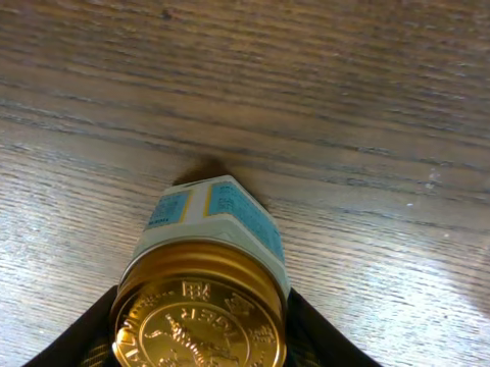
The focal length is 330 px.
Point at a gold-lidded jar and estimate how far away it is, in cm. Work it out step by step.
Position in the image: (197, 314)
Edge pixels: (114, 303), (284, 303)
Apparent size = 284 − 114 = 170 px
True size ≈ 3.7 cm
Distance = focal length × true size ÷ apparent size = 330 × 3.7 ÷ 170 = 7.2 cm
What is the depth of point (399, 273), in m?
0.118
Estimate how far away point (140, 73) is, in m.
0.103
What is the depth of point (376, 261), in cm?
11.7
